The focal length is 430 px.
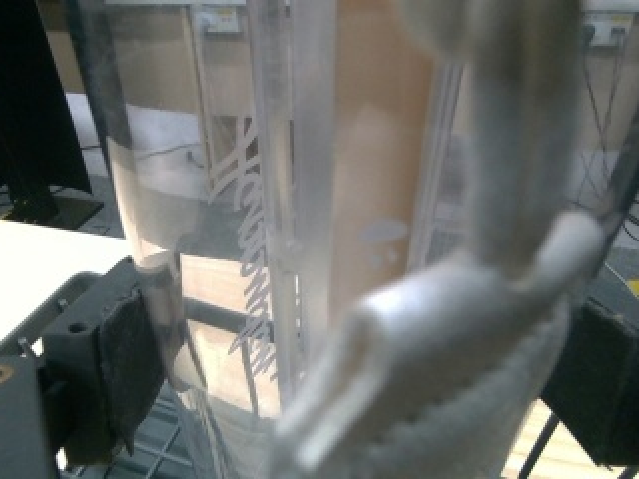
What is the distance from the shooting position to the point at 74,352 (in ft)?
0.206

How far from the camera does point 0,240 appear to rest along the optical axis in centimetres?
37.6

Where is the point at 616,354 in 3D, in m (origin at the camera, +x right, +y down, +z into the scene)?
(0.047, 0.018, 0.070)

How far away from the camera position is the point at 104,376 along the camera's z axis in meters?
0.066

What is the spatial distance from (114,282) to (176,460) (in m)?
0.138

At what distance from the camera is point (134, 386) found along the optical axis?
74mm

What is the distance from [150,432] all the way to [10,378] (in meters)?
0.153

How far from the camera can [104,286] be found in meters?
0.076

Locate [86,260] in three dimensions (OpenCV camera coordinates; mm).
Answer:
(-195, 18, 354)

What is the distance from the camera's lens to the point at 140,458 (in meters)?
0.184

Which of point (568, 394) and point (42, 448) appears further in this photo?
point (568, 394)

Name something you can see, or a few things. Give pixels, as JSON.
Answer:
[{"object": "clear bottle", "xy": [318, 200]}]

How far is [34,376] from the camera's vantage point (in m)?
0.059

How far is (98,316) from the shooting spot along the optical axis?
0.067 metres

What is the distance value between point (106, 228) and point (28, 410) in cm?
145.7

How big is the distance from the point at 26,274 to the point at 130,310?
1.102ft
